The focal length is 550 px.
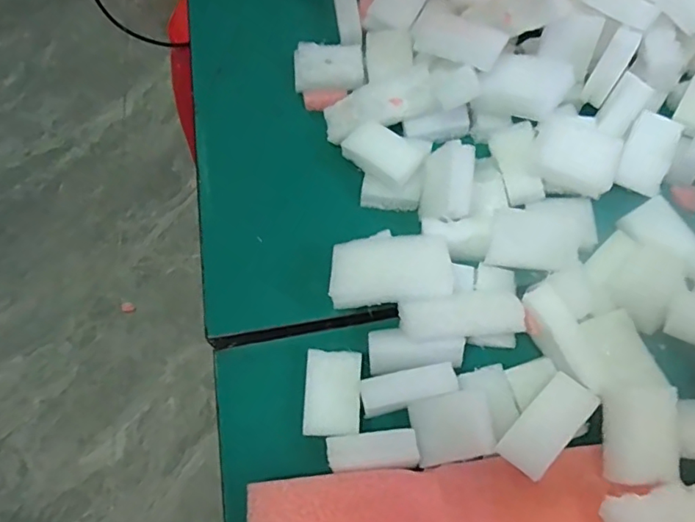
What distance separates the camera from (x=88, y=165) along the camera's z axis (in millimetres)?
1293

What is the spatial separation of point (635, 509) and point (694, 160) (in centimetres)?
21.4

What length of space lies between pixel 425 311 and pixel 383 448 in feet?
0.230

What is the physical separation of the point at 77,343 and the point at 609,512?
1.121 meters

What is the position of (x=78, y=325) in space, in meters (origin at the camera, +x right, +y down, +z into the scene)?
(-0.544, 0.130, 1.111)

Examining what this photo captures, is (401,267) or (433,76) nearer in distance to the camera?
(401,267)

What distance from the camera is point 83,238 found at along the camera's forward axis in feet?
3.995

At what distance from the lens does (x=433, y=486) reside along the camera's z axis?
0.865 ft

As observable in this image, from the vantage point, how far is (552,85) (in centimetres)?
32.3

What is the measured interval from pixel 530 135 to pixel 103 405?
997mm

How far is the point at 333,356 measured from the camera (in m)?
0.294

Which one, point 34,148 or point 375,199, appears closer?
point 375,199

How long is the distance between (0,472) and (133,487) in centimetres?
25.9

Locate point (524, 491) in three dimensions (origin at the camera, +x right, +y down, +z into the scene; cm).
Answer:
(8.3, 10.8, 25.8)

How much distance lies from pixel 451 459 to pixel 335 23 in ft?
0.960

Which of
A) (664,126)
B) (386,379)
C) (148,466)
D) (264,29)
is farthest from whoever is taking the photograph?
(148,466)

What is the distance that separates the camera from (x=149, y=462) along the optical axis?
3.292 ft

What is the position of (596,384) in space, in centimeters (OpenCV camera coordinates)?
(11.5, 5.7, 25.4)

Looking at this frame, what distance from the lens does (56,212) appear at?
1.241 m

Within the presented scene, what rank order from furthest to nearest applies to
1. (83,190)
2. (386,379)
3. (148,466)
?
(83,190) > (148,466) > (386,379)

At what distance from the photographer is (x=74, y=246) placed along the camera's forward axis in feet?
3.992

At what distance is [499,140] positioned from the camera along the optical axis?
1.081 ft

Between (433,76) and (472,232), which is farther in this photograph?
(433,76)
